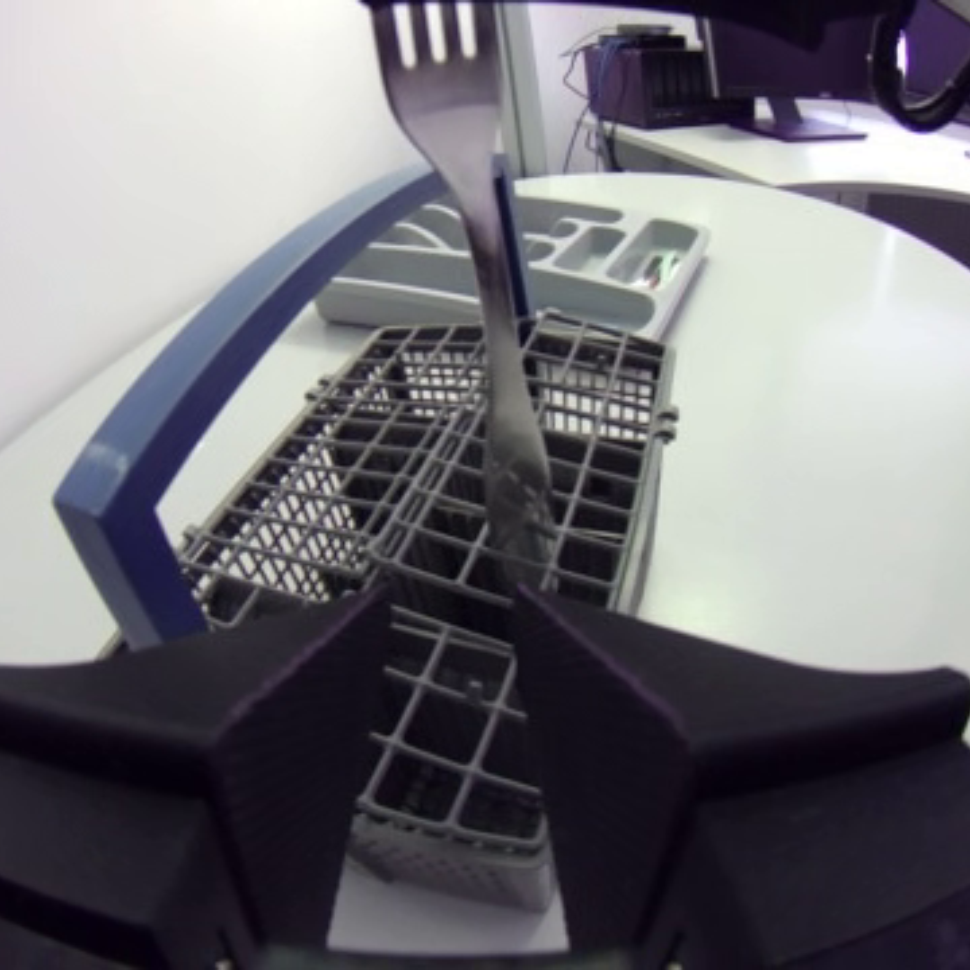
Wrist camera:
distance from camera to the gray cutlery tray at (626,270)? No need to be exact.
Approximately 562 mm

